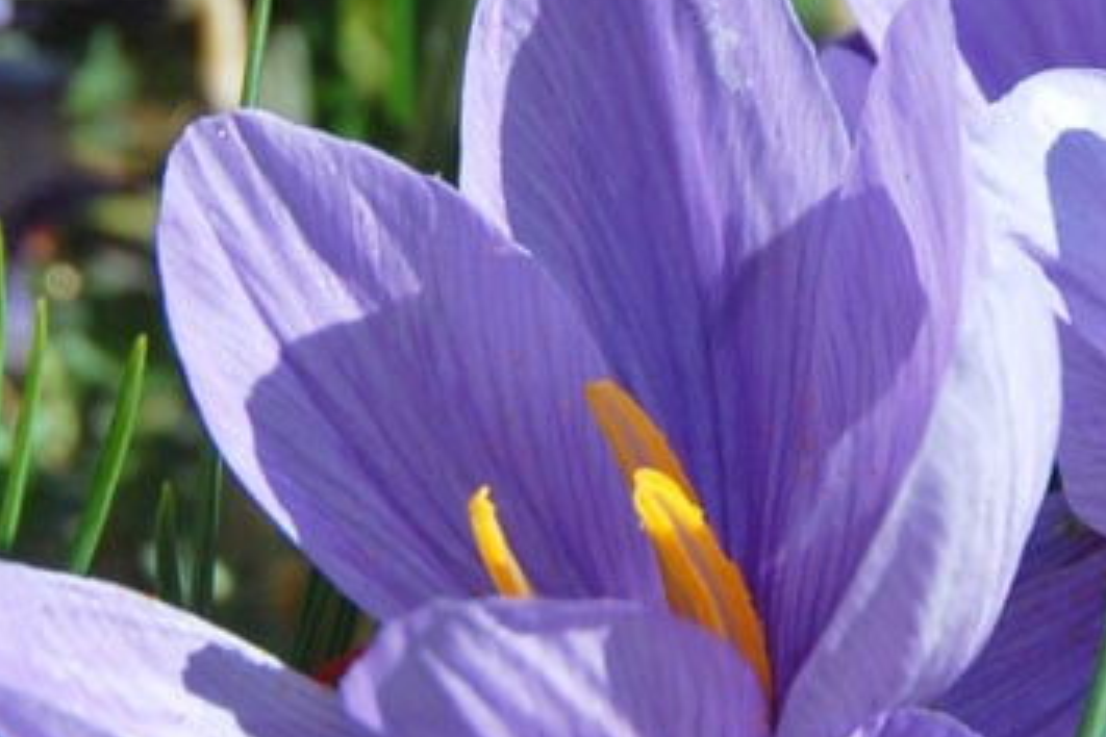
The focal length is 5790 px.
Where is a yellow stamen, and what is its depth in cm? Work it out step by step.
Pixel: (679, 529)
Edges: (598, 382), (767, 691)
Size in the image = sqrt((767 - 598)^2 + (691 - 382)^2) = 352 px
True size: about 1.5 cm
Distance from the camera = focal length * true size / size in the image = 5790 * 1.5 / 352 = 24.7 cm
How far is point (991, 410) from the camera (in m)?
0.227
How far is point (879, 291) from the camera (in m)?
0.243
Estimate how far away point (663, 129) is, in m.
0.253
